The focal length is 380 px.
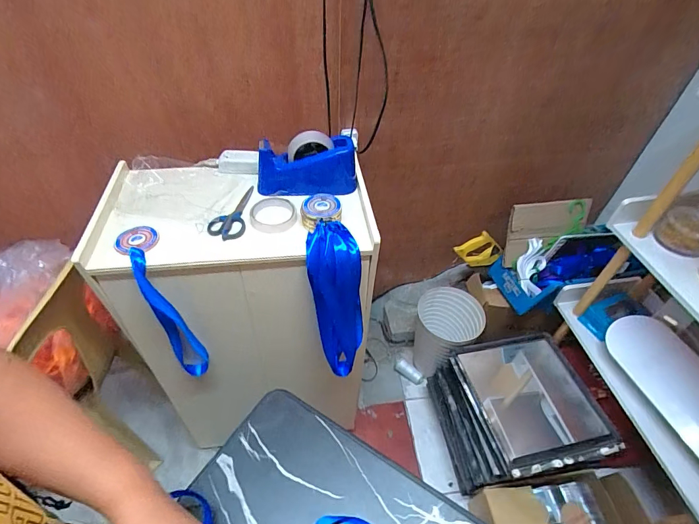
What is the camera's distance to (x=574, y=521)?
3.310 ft

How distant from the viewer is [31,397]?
0.355 meters

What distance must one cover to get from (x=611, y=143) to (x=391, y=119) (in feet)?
2.871

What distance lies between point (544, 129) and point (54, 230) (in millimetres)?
1652

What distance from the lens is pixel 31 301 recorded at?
0.812m

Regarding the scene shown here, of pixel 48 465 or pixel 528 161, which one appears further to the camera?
pixel 528 161

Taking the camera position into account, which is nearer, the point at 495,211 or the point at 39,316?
the point at 39,316

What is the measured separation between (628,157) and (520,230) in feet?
1.864

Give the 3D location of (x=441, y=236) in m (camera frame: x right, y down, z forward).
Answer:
(0.345, -0.096, 1.420)

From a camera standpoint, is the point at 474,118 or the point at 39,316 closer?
the point at 39,316

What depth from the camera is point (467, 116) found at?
3.668 ft

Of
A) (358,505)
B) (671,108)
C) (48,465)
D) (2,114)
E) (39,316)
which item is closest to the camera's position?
(48,465)

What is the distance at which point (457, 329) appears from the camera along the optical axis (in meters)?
1.307

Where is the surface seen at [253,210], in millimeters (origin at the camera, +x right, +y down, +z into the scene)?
(-198, -106, 773)

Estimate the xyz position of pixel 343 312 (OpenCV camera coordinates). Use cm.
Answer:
(-1.3, 10.8, 80.8)

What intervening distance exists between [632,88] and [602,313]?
74.2 cm

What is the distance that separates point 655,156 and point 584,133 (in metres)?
0.299

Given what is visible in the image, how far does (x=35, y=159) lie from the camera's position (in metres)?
1.110

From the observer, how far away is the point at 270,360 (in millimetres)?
950

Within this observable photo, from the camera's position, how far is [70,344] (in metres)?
0.805

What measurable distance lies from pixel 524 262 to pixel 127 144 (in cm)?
129.9

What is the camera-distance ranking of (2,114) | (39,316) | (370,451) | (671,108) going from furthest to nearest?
(671,108) > (2,114) > (39,316) > (370,451)

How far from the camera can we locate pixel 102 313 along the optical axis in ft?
3.099
